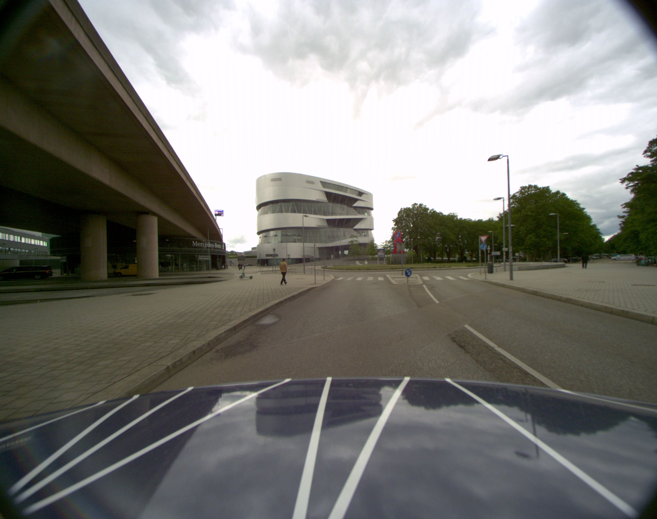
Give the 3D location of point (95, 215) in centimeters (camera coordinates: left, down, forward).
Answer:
(2528, -501, 2488)

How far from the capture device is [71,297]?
1169cm

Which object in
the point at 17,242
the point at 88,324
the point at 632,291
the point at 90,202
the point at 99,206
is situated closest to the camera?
the point at 88,324

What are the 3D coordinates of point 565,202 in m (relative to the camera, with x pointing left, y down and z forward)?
(-58.60, -14.81, 57.30)

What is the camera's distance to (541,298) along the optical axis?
27.7ft

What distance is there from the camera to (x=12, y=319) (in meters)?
6.18

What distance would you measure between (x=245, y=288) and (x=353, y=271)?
65.5 feet

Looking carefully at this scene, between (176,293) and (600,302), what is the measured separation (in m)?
16.2

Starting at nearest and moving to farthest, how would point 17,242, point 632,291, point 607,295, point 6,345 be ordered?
point 6,345 < point 607,295 < point 632,291 < point 17,242

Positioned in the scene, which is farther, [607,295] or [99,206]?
[99,206]

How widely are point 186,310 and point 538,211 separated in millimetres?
78557

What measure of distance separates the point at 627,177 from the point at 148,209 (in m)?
53.7

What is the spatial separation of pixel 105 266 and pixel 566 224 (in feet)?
298

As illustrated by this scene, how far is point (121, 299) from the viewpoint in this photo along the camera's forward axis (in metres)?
9.82

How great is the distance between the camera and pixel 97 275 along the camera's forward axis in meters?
25.0

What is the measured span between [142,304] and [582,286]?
1817cm

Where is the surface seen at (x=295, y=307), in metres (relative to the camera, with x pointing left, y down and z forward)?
(1.28, 1.72, 8.66)

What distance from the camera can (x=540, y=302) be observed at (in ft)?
25.3

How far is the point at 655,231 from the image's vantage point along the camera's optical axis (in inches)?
917

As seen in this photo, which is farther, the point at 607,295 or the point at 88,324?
the point at 607,295

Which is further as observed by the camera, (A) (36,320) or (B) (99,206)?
(B) (99,206)

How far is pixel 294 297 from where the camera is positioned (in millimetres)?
10223

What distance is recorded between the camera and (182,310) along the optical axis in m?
7.49
